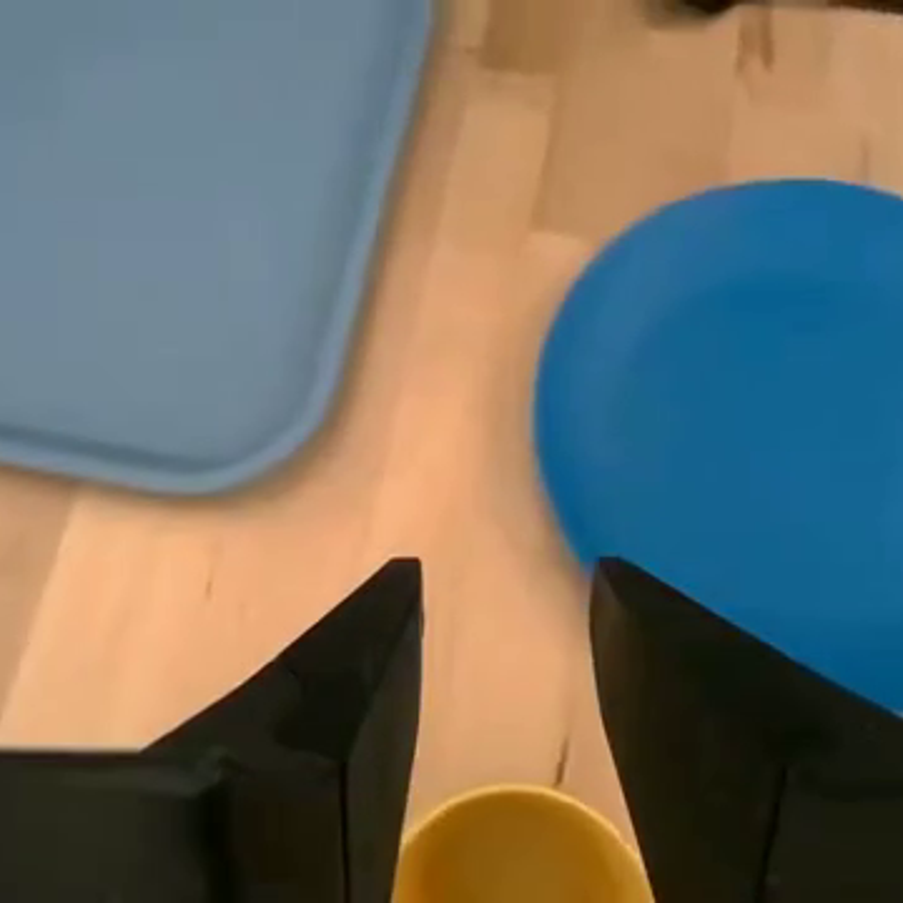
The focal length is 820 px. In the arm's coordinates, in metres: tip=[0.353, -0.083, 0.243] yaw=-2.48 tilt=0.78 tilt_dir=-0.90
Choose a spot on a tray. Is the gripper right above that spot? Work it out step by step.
Tray: at (21, 267)
Going straight down, the gripper lands at: (458, 760)
Error right in the image ≈ -0.230 m
Error up in the image ≈ 0.247 m
Image right, in the arm's axes = (cos(yaw), sin(yaw)) = (cos(-2.48), sin(-2.48)) = (-0.789, -0.614)
Image up, in the arm's axes = (-sin(yaw), cos(yaw)) = (0.614, -0.789)
Move = error right × image right + error up × image up = -0.230 × (-0.789, -0.614) + 0.247 × (0.614, -0.789) = (0.333, -0.054) m
New position = tip + move = (0.353, -0.083) + (0.333, -0.054) = (0.686, -0.137) m
Distance to move = √(0.333² + (-0.054)²) = 0.337 m
Lined up (within 0.02 m)? 0.337 ≥ 0.02, so no
